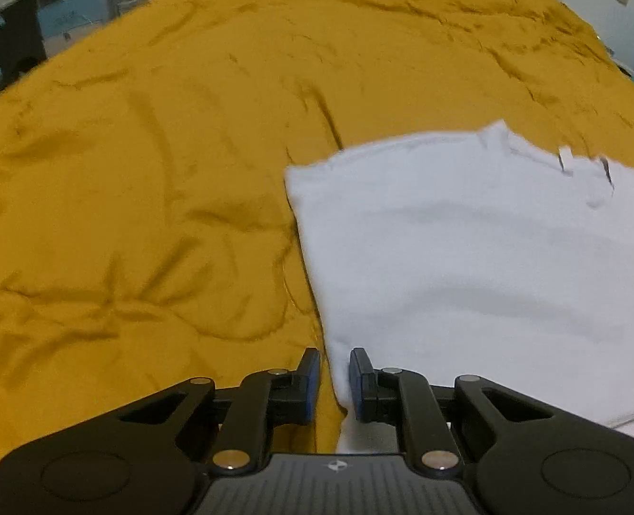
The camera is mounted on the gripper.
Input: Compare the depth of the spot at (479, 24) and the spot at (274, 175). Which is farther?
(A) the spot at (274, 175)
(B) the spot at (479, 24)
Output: B
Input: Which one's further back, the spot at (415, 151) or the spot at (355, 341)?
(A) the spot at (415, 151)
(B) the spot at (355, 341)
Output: A
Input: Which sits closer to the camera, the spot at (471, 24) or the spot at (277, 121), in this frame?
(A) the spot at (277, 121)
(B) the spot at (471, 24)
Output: A
